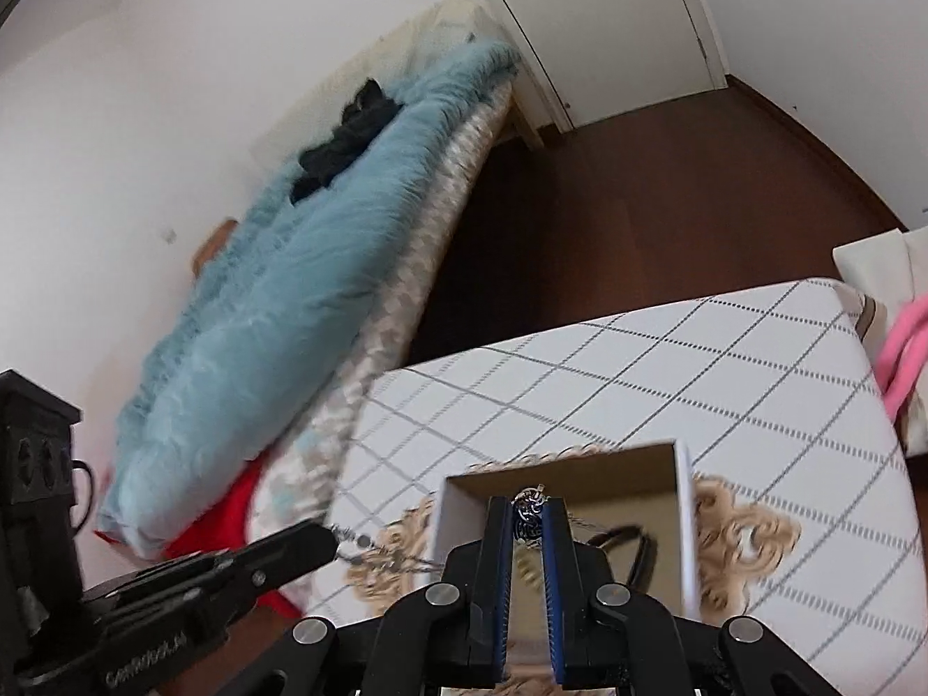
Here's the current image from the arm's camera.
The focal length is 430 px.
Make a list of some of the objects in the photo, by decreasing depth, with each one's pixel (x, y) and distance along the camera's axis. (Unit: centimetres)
black clothing: [363, 118]; 121.3 cm
light blue blanket: [269, 319]; 52.8 cm
white open box: [649, 486]; 30.4 cm

